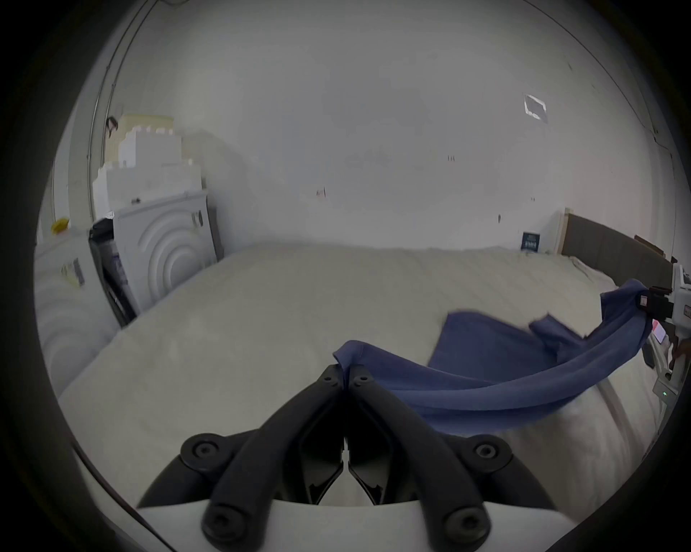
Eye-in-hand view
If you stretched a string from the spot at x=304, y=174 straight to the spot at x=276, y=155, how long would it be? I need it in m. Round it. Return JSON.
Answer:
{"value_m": 0.18}
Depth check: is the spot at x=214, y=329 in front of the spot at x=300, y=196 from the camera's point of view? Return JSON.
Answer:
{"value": true}
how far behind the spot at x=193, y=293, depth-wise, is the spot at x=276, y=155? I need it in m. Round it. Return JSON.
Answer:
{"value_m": 0.34}
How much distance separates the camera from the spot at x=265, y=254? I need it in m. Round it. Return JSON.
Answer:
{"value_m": 0.83}
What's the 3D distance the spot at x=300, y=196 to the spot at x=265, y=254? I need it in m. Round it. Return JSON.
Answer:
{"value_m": 0.34}
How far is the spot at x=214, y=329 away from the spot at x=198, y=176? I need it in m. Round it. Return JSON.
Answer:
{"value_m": 0.91}
